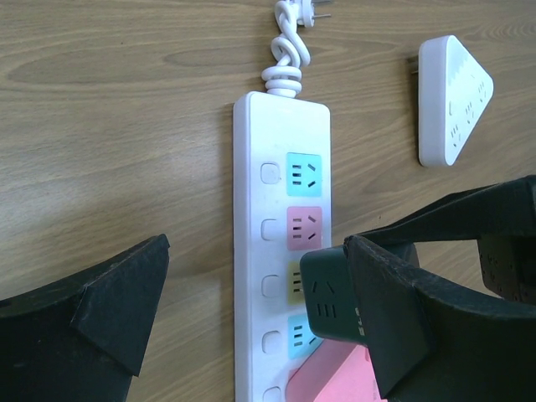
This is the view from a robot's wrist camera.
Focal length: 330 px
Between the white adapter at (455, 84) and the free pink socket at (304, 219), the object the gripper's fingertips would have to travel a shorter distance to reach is the free pink socket.
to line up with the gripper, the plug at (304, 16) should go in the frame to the left.
